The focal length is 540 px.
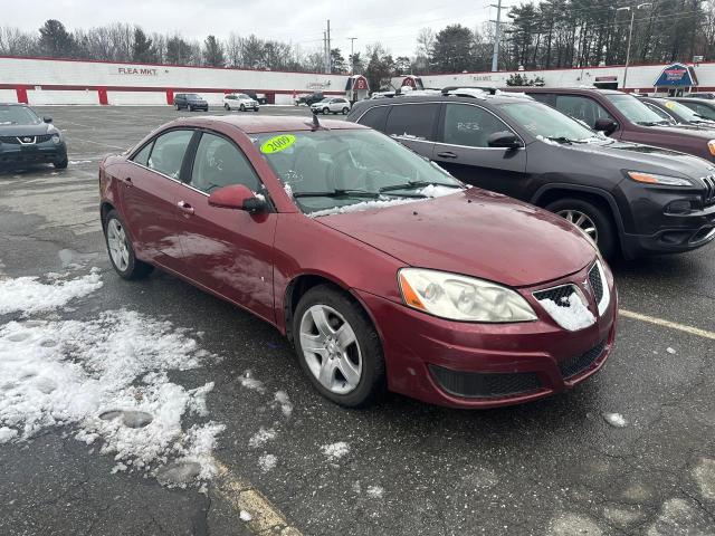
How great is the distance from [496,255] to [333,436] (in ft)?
4.10

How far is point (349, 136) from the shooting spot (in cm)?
412

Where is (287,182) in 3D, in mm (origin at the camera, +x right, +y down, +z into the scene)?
(-442, -541, 3418)

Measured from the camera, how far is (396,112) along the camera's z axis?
22.0 feet

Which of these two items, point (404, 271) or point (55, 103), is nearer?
point (404, 271)

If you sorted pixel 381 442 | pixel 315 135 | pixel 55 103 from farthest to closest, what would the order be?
pixel 55 103
pixel 315 135
pixel 381 442

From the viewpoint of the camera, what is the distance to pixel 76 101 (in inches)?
1983

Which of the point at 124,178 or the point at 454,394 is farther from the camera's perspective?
the point at 124,178

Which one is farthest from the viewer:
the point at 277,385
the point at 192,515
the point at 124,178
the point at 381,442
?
the point at 124,178

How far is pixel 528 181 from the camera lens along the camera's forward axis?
5.53 meters

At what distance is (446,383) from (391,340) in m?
0.33

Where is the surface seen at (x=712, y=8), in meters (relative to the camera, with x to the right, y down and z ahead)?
(40.12, -29.38, 61.06)

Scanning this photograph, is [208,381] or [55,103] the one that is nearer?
[208,381]

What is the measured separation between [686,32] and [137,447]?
75322mm

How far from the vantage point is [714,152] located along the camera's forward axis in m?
7.44

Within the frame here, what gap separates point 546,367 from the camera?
257 centimetres

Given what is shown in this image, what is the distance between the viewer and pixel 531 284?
2.61 metres

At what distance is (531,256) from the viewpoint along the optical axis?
9.15ft

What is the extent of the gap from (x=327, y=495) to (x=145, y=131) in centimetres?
2426

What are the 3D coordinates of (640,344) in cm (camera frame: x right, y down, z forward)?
(198, 54, 378)

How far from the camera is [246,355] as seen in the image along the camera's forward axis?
11.9 feet

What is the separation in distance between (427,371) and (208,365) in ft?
5.18

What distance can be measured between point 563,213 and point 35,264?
214 inches
